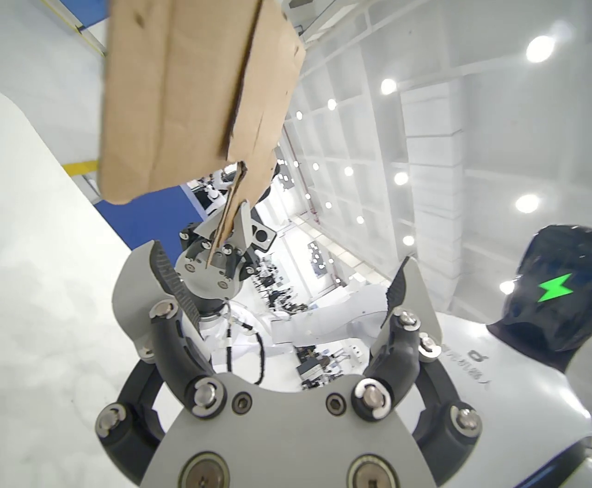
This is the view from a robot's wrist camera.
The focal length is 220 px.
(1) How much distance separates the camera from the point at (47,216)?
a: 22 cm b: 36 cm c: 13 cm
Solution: b
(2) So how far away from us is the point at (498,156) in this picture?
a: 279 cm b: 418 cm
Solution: b
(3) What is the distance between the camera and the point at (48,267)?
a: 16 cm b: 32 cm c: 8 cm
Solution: b
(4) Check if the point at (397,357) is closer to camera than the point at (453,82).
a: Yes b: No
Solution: a
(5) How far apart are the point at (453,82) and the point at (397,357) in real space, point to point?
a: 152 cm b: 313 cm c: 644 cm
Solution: c
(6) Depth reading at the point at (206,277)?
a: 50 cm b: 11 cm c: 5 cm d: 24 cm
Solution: d
